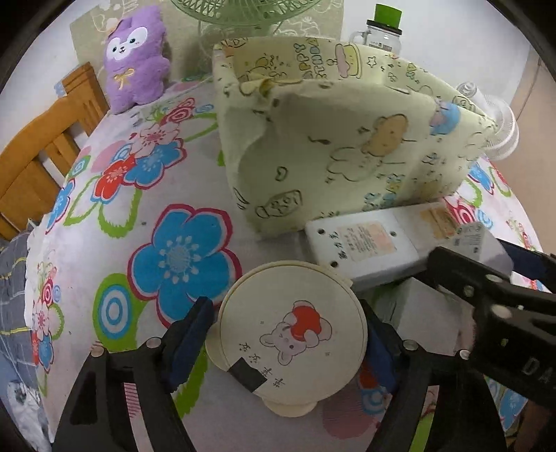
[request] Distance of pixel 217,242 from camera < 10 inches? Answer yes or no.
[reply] Yes
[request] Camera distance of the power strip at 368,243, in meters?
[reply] Approx. 0.115 meters
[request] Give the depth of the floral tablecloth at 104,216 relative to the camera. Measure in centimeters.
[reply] Approx. 14.9 centimeters
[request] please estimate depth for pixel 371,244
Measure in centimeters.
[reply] Approx. 11.4 centimeters
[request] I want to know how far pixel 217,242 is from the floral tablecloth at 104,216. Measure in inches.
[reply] Approx. 5.0 inches
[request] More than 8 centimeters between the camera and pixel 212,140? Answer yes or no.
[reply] Yes
